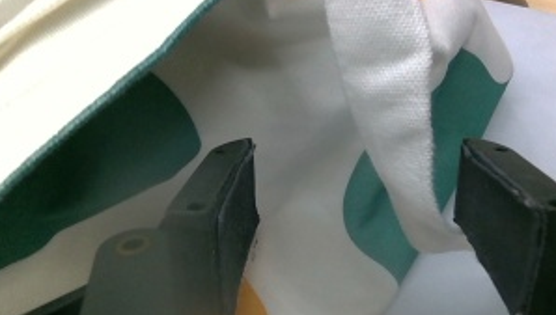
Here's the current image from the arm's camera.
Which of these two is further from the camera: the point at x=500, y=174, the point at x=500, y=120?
the point at x=500, y=120

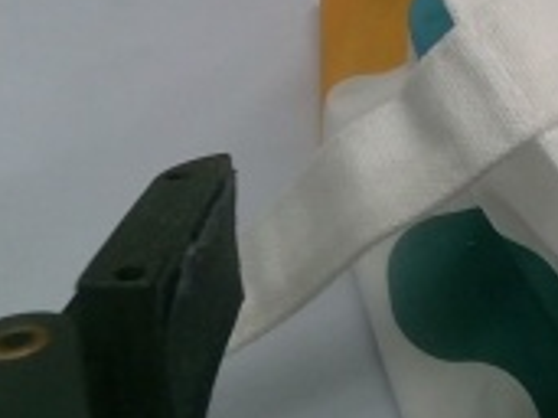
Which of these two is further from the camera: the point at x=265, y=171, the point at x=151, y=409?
the point at x=265, y=171

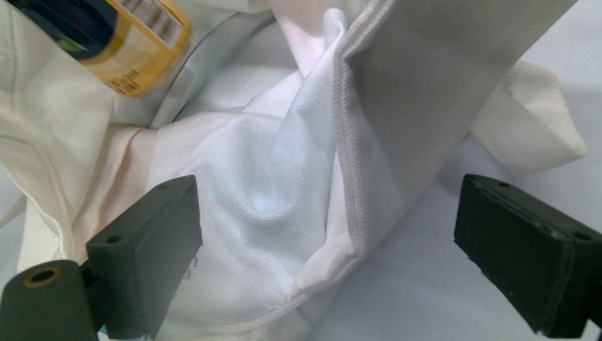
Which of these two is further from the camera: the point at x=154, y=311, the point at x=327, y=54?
the point at x=327, y=54

